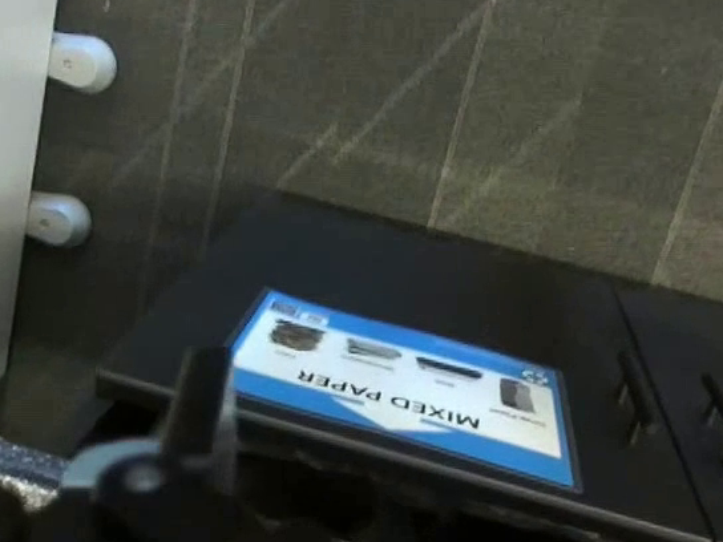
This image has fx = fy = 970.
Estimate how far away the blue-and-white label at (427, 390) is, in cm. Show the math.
Physical size ≈ 27.8 cm
Endpoints: (239, 337), (564, 429)
Size in the image = √((564 − 239)² + (429 − 337)²) = 338 px
Distance = focal length × physical size / size in the image = 970 × 27.8 / 338 = 79.8 cm
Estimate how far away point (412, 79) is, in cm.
130.8
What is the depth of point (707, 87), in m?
1.237
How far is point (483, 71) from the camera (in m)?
1.287
